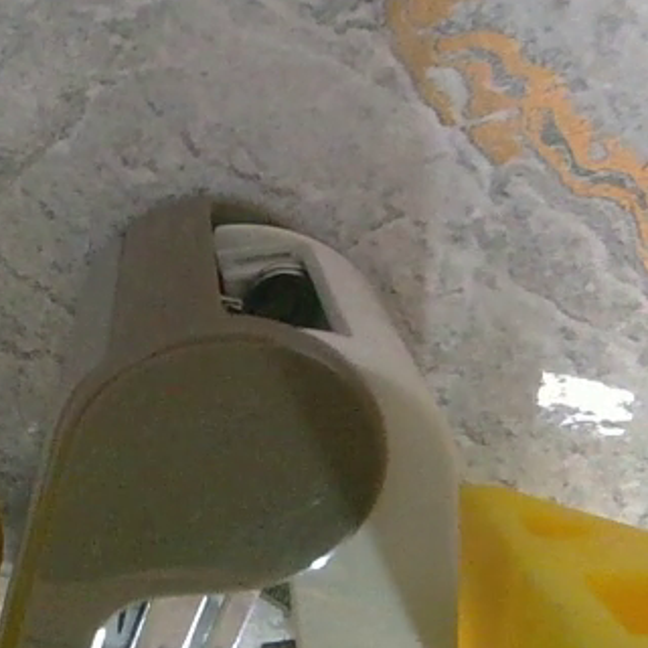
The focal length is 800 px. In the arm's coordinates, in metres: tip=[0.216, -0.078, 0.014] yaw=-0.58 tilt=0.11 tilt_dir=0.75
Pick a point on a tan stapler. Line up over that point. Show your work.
Tan stapler: pixel (219, 452)
Spot straight below the gripper: (219, 529)
Error right in the image: about 0.000 m
Error up in the image: about 0.029 m
Image right, in the arm's axes = (cos(yaw), sin(yaw)) = (cos(-0.58), sin(-0.58)) = (0.836, -0.548)
Image up, in the arm's axes = (-sin(yaw), cos(yaw)) = (0.548, 0.836)
Move = error right * image right + error up * image up = 0.000 * (0.836, -0.548) + 0.029 * (0.548, 0.836) = (0.016, 0.024) m
Goal = tip + move = (0.216, -0.078) + (0.016, 0.024) = (0.232, -0.054) m
Length of the move = sqrt(0.016^2 + 0.024^2) = 0.029 m
Already lined up (within 0.02 m)? 0.029 >= 0.02, so no
